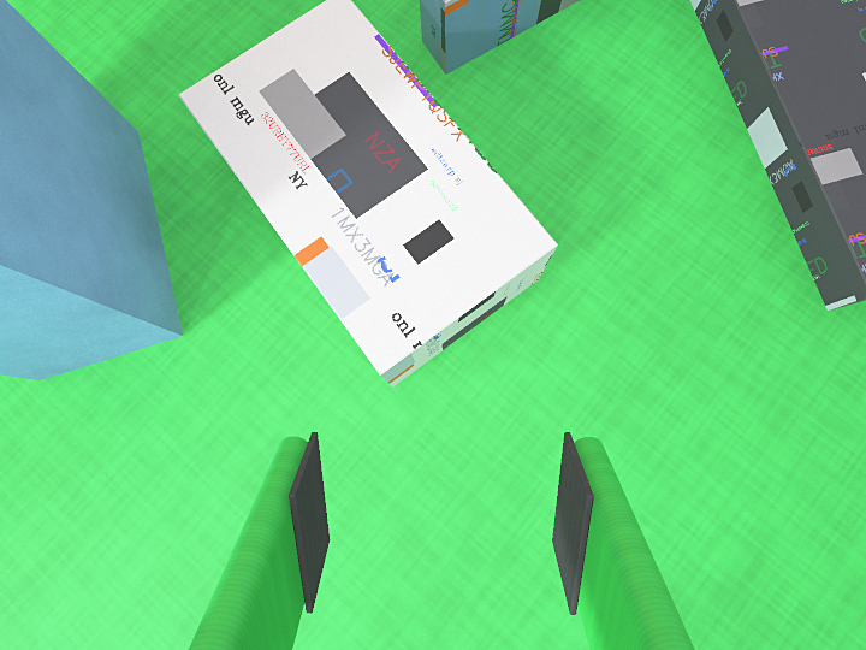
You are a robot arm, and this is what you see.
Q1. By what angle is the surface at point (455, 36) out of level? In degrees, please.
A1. Approx. 90 deg

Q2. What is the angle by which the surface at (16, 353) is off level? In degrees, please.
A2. Approx. 90 deg

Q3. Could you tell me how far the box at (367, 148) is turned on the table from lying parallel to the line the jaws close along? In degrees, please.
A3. Approx. 53 deg

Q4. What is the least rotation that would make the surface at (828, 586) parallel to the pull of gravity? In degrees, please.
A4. Approx. 90 deg

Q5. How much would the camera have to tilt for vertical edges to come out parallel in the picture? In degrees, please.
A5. Approx. 78 deg

